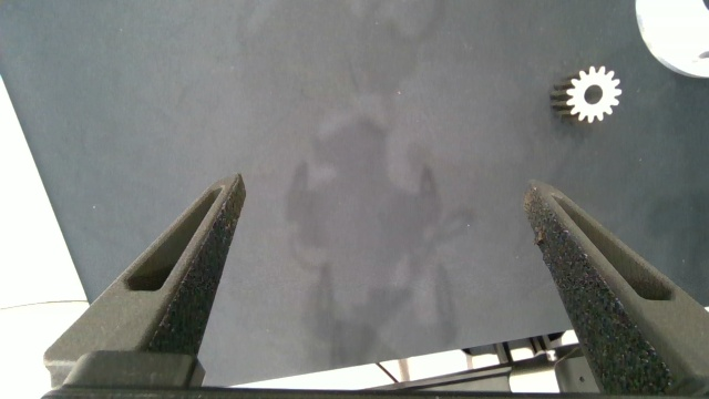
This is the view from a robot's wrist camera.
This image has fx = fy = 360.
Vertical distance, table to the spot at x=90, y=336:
26 centimetres
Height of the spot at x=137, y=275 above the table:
24 centimetres
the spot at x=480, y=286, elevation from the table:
0 centimetres
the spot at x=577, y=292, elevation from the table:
23 centimetres
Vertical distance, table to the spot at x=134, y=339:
26 centimetres
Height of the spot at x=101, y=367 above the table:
26 centimetres
